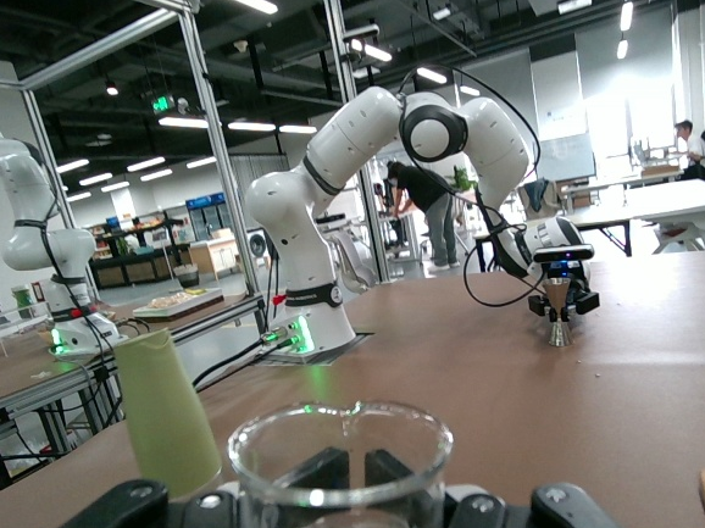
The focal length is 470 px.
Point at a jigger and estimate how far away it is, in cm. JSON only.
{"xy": [556, 287], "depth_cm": 82.2}
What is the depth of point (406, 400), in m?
0.736
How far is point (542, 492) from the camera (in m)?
0.107
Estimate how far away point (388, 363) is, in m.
0.907
